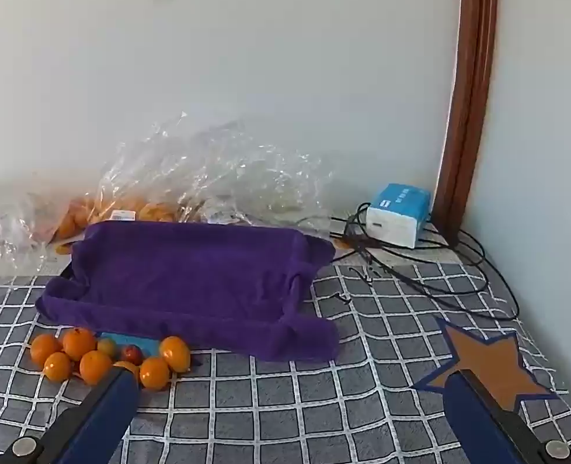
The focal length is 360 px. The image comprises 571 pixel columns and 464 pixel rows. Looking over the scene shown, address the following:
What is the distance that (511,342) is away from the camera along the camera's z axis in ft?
1.274

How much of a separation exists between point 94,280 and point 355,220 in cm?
45.3

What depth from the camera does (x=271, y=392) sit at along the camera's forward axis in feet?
1.103

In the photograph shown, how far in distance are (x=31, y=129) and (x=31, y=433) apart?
1.938 feet

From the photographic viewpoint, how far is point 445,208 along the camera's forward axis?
0.711 meters

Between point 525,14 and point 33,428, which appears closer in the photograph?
point 33,428

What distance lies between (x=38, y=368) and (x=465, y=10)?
0.887m

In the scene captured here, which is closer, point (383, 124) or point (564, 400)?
point (564, 400)

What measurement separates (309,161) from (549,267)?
414 mm

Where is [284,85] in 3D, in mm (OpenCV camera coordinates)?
(-3, -265, 615)

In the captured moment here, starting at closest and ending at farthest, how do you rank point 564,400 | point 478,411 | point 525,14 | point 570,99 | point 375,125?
point 478,411
point 564,400
point 570,99
point 525,14
point 375,125

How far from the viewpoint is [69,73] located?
549mm

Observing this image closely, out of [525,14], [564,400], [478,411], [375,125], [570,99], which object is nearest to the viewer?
[478,411]

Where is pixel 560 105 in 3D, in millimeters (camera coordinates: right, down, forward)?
(400, -199, 393)

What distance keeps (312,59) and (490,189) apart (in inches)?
15.98

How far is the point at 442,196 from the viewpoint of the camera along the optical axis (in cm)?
70.9

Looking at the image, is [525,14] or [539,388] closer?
[539,388]

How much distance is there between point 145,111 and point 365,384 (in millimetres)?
577

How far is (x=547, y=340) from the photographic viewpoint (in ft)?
1.386

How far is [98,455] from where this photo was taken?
7.2 centimetres

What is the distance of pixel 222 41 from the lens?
1.860ft

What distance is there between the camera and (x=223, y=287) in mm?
470

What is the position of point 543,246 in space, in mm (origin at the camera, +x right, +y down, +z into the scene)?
(398, 12, 454)
